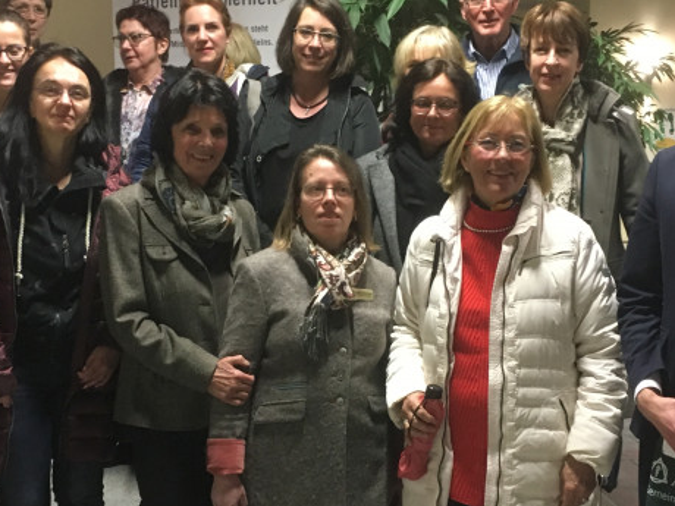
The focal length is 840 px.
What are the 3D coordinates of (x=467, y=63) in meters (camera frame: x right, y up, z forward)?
(0.41, 0.60, 2.74)

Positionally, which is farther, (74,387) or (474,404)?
(74,387)

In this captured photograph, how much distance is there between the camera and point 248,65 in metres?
3.27

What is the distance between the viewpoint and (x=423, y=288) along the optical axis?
1.93 metres

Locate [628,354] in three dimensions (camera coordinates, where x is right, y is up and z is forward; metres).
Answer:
(0.66, -0.23, 1.91)

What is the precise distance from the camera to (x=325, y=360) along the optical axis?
6.46 ft

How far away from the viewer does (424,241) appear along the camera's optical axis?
76.6 inches

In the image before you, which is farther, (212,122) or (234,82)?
(234,82)

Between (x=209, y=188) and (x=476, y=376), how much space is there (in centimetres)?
85

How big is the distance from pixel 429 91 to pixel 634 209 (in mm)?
678

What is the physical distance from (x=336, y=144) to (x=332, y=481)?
3.44 ft

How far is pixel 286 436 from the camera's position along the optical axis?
6.46 feet

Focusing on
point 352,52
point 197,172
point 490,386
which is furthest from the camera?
point 352,52

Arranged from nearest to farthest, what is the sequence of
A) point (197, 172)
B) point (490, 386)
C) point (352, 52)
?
1. point (490, 386)
2. point (197, 172)
3. point (352, 52)

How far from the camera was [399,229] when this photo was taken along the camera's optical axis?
2.39 metres

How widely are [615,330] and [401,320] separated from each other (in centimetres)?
48

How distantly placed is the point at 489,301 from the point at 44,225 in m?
1.18

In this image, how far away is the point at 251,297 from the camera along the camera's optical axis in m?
1.97

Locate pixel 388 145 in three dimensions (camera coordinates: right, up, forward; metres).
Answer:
(0.14, 0.31, 2.45)

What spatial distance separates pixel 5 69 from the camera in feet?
8.95

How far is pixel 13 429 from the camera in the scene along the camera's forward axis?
87.4 inches

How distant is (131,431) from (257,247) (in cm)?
60

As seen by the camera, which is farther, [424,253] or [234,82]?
[234,82]
